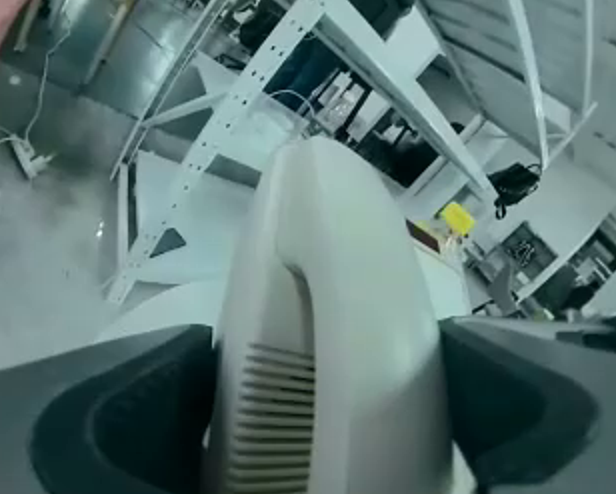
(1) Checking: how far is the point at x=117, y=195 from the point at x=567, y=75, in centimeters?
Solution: 238.9
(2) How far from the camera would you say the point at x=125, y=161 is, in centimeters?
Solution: 109.3
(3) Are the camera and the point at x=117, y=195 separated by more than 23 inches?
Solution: Yep
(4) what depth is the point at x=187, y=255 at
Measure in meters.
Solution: 0.971
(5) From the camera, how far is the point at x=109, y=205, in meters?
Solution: 1.062
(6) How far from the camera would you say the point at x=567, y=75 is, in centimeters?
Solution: 118.9
